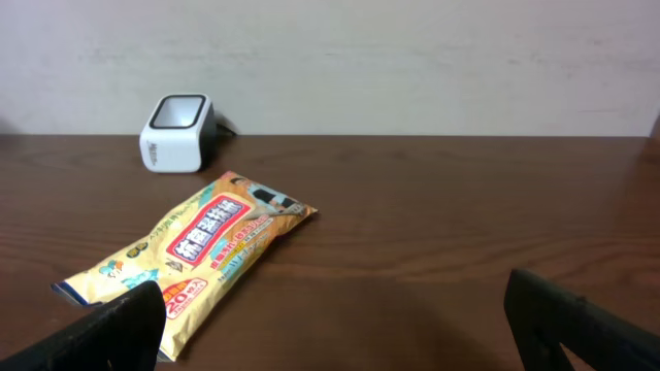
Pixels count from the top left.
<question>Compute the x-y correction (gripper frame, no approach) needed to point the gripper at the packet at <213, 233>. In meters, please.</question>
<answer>Go 0.107 m left and 0.100 m down.</answer>
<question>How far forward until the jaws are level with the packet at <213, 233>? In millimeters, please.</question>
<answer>Estimated 192 mm.</answer>
